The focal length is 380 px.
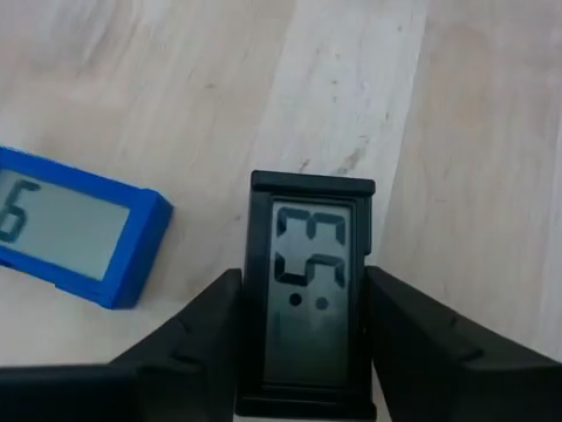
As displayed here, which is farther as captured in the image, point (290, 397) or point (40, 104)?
point (40, 104)

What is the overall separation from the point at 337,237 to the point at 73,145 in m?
0.085

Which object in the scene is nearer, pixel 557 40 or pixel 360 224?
pixel 360 224

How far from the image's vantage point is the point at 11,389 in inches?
1.34

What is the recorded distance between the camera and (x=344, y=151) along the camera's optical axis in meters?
0.114

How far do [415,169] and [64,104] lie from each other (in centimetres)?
11.0

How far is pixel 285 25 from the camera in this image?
12.2 cm

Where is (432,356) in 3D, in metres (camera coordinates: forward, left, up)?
(0.066, -0.026, -0.025)

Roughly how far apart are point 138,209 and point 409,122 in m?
0.082

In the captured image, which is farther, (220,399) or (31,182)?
(31,182)

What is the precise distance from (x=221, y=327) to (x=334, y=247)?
0.037 metres

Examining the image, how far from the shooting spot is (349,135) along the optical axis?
0.376ft

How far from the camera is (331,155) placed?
11.3 centimetres

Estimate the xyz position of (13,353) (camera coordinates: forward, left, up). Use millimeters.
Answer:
(103, 76, -41)

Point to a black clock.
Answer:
(310, 292)

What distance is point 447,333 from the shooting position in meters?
0.068

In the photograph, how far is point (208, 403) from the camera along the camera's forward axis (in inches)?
2.46

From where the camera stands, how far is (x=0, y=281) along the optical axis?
0.107 metres
